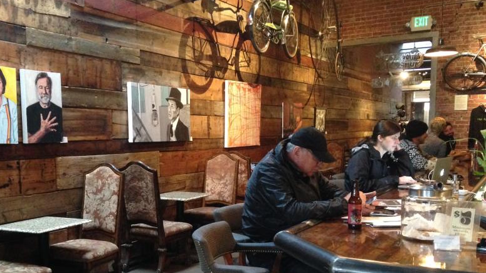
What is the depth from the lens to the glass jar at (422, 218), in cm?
216.0
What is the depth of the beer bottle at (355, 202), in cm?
246.9
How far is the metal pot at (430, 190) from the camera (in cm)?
272.7
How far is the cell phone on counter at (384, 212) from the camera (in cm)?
291.4
